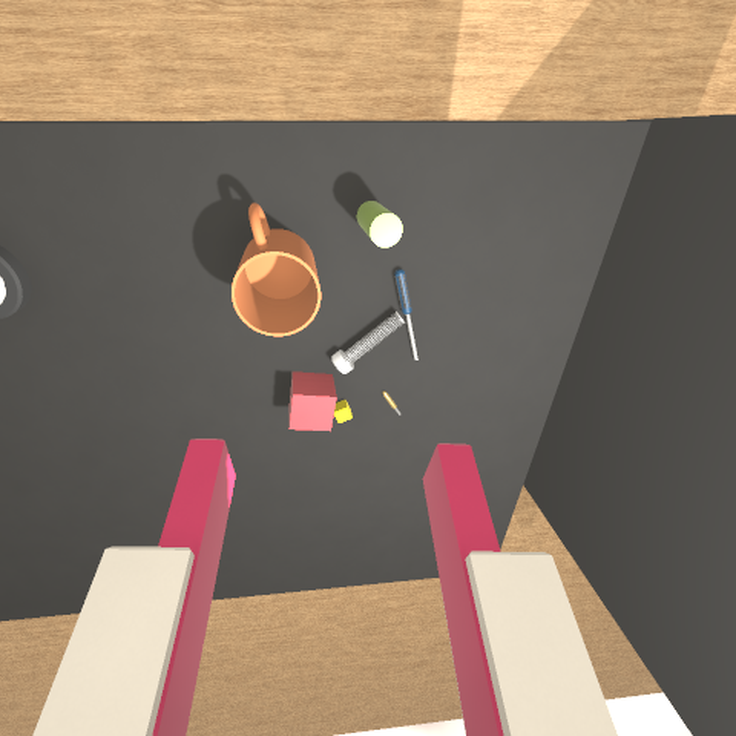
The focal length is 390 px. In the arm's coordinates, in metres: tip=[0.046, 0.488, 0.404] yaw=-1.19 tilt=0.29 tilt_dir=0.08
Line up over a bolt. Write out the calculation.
Bolt: at (365, 344)
Where the gripper would land: (301, 232)
Error right in the picture ~ 0.083 m
Error up in the picture ~ -0.135 m
Picture right, in the arm's axes = (cos(yaw), sin(yaw)) = (cos(-1.19), sin(-1.19)) = (0.372, -0.928)
Picture up, in the arm's axes = (-sin(yaw), cos(yaw)) = (0.928, 0.372)
Move = error right * picture right + error up * picture up = 0.083 * (0.372, -0.928) + (-0.135) * (0.928, 0.372) = (-0.094, -0.127) m
Target = tip + move = (0.046, 0.488) + (-0.094, -0.127) = (-0.048, 0.361) m
Length of the move = sqrt((-0.094)**2 + (-0.127)**2) = 0.158 m
Already lined up (within 0.02 m)? 0.158 >= 0.02, so no
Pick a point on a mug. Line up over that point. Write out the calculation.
Mug: at (275, 279)
Where the gripper would land: (301, 232)
Error right in the picture ~ -0.032 m
Error up in the picture ~ -0.055 m
Picture right, in the arm's axes = (cos(yaw), sin(yaw)) = (cos(-1.19), sin(-1.19)) = (0.372, -0.928)
Picture up, in the arm's axes = (-sin(yaw), cos(yaw)) = (0.928, 0.372)
Move = error right * picture right + error up * picture up = -0.032 * (0.372, -0.928) + (-0.055) * (0.928, 0.372) = (-0.063, 0.009) m
Target = tip + move = (0.046, 0.488) + (-0.063, 0.009) = (-0.017, 0.497) m
Length of the move = sqrt((-0.063)**2 + 0.009**2) = 0.064 m
Already lined up (within 0.02 m)? 0.064 >= 0.02, so no
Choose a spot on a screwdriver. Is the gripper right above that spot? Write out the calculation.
Screwdriver: at (405, 302)
Where the gripper would land: (301, 232)
Error right in the picture ~ 0.130 m
Error up in the picture ~ -0.081 m
Picture right, in the arm's axes = (cos(yaw), sin(yaw)) = (cos(-1.19), sin(-1.19)) = (0.372, -0.928)
Picture up, in the arm's axes = (-sin(yaw), cos(yaw)) = (0.928, 0.372)
Move = error right * picture right + error up * picture up = 0.130 * (0.372, -0.928) + (-0.081) * (0.928, 0.372) = (-0.027, -0.151) m
Target = tip + move = (0.046, 0.488) + (-0.027, -0.151) = (0.019, 0.337) m
Length of the move = sqrt((-0.027)**2 + (-0.151)**2) = 0.153 m
Lined up (within 0.02 m)? 0.153 >= 0.02, so no
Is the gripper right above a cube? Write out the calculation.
Cube: at (312, 400)
Where the gripper would land: (301, 232)
Error right in the picture ~ 0.011 m
Error up in the picture ~ -0.198 m
Picture right, in the arm's axes = (cos(yaw), sin(yaw)) = (cos(-1.19), sin(-1.19)) = (0.372, -0.928)
Picture up, in the arm's axes = (-sin(yaw), cos(yaw)) = (0.928, 0.372)
Move = error right * picture right + error up * picture up = 0.011 * (0.372, -0.928) + (-0.198) * (0.928, 0.372) = (-0.180, -0.084) m
Target = tip + move = (0.046, 0.488) + (-0.180, -0.084) = (-0.134, 0.404) m
Length of the move = sqrt((-0.180)**2 + (-0.084)**2) = 0.199 m
Lined up (within 0.02 m)? 0.199 >= 0.02, so no
